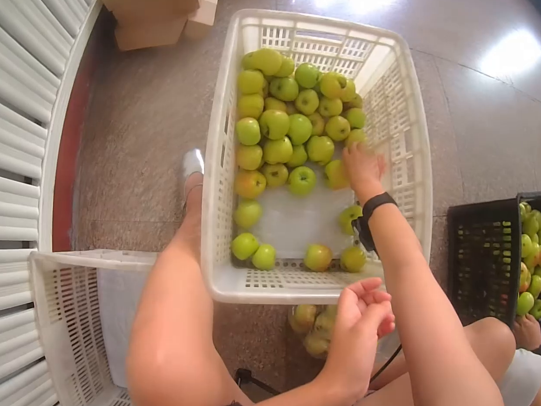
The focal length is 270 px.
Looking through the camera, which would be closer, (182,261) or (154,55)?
(182,261)

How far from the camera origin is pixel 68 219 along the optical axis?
60.6 cm

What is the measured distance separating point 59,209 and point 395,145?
887mm

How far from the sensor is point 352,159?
1.805 feet

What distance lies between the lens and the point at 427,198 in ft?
1.335

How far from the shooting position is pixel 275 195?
624mm

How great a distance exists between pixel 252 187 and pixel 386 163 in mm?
301

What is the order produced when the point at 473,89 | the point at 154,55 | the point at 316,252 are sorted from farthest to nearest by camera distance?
1. the point at 473,89
2. the point at 154,55
3. the point at 316,252

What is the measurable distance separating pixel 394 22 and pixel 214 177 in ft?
3.105

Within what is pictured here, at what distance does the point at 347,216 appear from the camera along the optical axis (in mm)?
640

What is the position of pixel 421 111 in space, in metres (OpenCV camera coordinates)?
(0.283, -0.168, 0.419)

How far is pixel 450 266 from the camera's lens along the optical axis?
0.691 meters

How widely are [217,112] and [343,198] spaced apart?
407 millimetres

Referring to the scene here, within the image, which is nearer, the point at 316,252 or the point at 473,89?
the point at 316,252

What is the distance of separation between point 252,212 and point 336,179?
0.211 meters

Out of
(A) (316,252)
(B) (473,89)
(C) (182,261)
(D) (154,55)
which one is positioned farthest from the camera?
(B) (473,89)

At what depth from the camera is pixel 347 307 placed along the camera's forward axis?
237 mm

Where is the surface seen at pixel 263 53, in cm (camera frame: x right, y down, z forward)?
(-1.2, -30.2, 47.9)

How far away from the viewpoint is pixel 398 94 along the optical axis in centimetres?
48.5

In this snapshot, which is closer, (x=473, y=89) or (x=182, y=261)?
(x=182, y=261)

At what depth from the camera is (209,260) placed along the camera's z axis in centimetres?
37.6

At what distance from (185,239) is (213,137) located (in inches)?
6.87

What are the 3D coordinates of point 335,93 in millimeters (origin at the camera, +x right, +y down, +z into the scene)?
(153, -251, 571)
